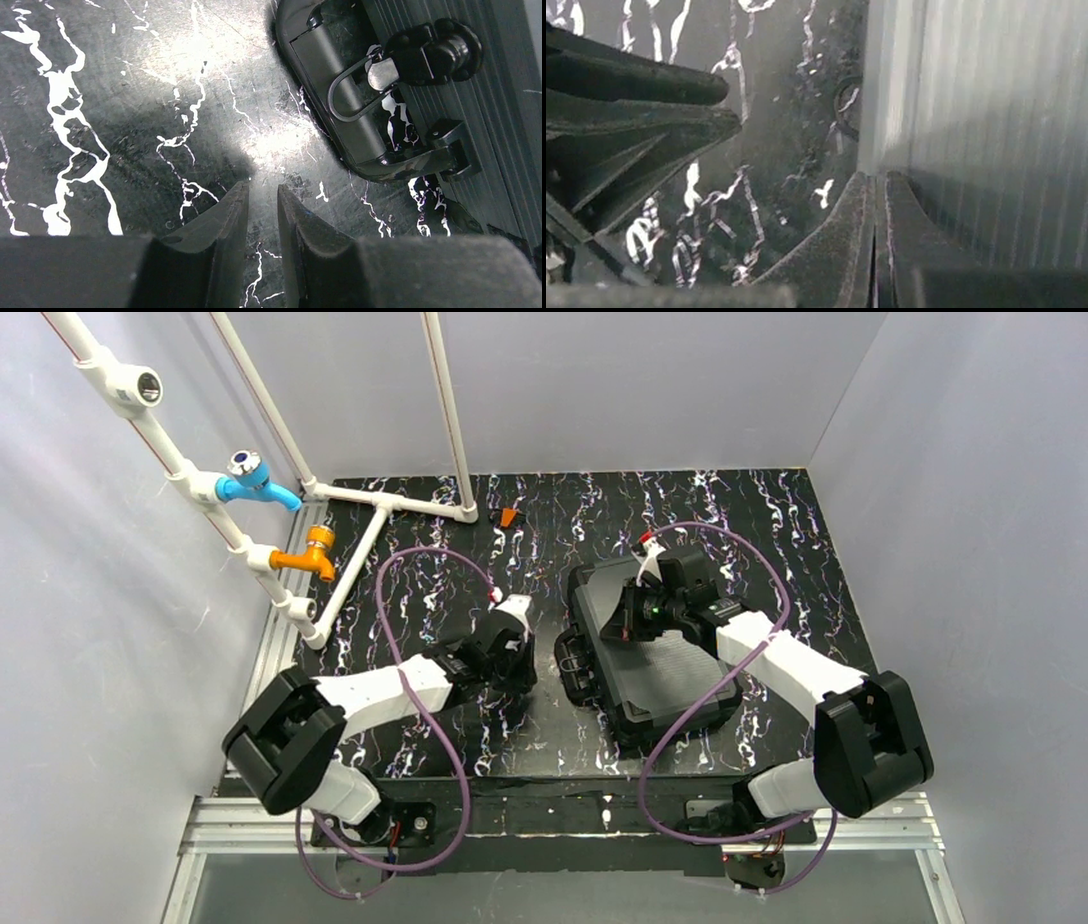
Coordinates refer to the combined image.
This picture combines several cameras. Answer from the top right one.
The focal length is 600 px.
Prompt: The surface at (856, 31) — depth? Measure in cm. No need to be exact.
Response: 27 cm

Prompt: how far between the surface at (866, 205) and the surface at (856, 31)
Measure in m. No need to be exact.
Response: 0.16 m

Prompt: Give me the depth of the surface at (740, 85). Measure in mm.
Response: 326 mm

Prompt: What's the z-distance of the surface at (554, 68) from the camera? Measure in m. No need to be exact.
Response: 0.24 m

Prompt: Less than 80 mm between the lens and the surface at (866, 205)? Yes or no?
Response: no

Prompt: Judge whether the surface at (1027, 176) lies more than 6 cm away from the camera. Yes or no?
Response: yes

